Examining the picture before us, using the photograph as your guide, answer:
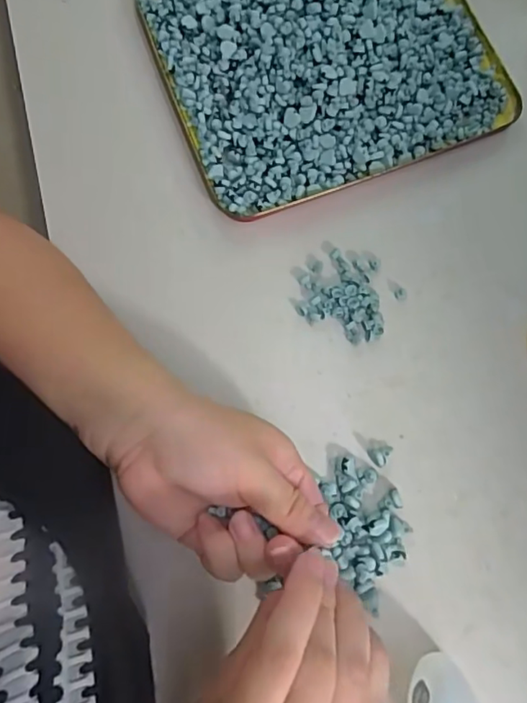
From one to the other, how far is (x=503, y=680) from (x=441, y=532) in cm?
8.3

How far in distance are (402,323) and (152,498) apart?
0.188 m

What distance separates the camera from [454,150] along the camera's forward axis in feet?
1.233

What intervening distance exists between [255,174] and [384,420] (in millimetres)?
189

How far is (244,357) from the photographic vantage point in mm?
362

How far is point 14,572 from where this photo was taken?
24.7cm

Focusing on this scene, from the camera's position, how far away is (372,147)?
36.8 centimetres

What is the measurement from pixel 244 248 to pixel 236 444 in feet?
0.496

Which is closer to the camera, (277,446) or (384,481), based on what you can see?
(277,446)

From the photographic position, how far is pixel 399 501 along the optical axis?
0.336 metres

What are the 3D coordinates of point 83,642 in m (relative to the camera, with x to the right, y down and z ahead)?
(-0.078, 0.126, 0.262)

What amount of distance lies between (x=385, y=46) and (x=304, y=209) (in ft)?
0.430

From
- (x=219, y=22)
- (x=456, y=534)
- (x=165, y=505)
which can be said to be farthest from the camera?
(x=219, y=22)

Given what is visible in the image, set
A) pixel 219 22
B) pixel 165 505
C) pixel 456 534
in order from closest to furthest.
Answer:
pixel 165 505 < pixel 456 534 < pixel 219 22

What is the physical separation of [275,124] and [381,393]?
200mm

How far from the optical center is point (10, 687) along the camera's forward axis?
23.1 centimetres

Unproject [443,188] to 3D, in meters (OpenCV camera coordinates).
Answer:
(0.129, -0.117, 0.369)

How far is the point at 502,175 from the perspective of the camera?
36.8 cm

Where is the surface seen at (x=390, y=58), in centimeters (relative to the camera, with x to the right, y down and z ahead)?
(9.2, -21.0, 36.3)

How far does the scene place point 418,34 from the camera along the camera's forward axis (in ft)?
1.241

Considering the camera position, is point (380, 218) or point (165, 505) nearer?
point (165, 505)

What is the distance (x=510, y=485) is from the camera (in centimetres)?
33.9
